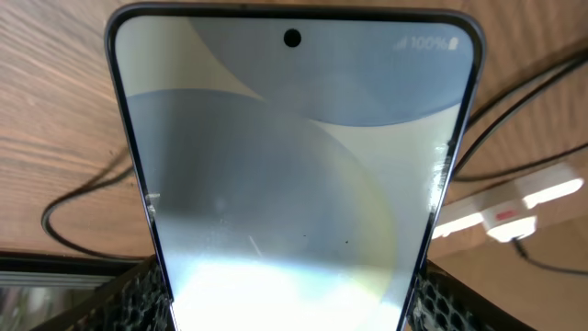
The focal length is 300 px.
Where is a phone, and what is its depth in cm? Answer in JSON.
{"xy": [295, 105], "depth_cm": 6.4}
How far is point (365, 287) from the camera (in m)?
0.085
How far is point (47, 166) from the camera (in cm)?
19.4
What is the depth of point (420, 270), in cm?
8.4
